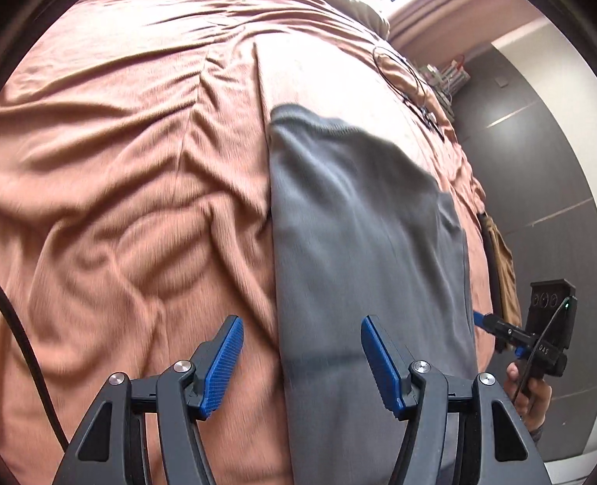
Which is nearer in depth, the brown bedspread seen at [124, 189] or the grey garment seen at [360, 243]? Use a full sentence.
Between the brown bedspread seen at [124, 189] and the grey garment seen at [360, 243], the one that comes first in depth is the brown bedspread.
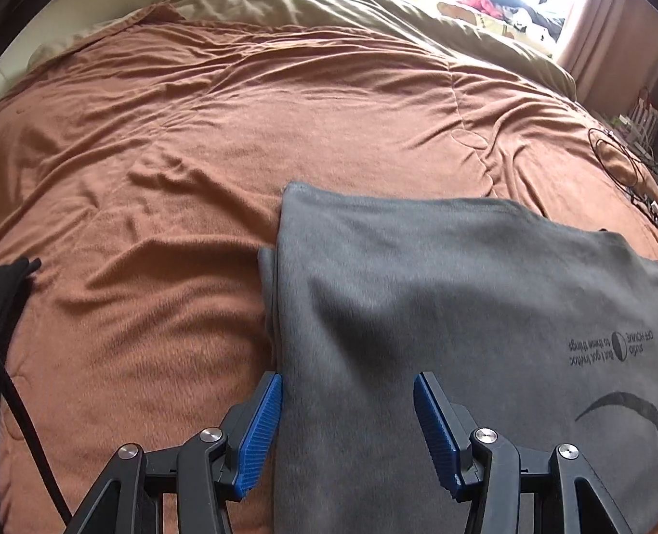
Which is nearer in depth, the grey T-shirt seen at [464, 313] or the rust-orange blanket seen at [150, 183]? Use a full sentence.
Between the grey T-shirt seen at [464, 313] and the rust-orange blanket seen at [150, 183], the one that comes first in depth is the grey T-shirt.
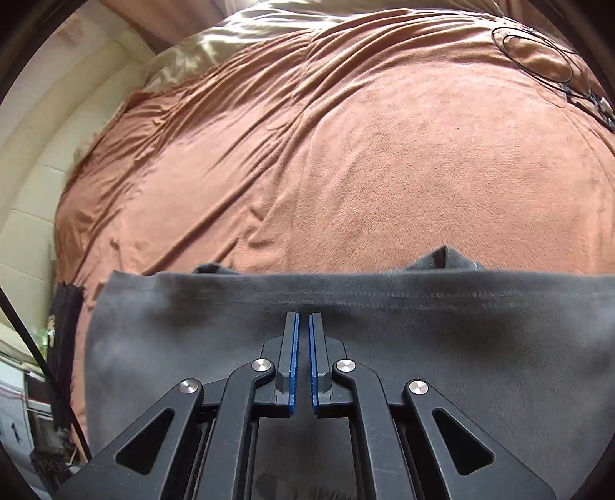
Which is nearer in depth, the spot at [406, 214] or the spot at [506, 281]? Use a full sentence.
Between the spot at [406, 214] and the spot at [506, 281], the one that comes first in depth is the spot at [506, 281].
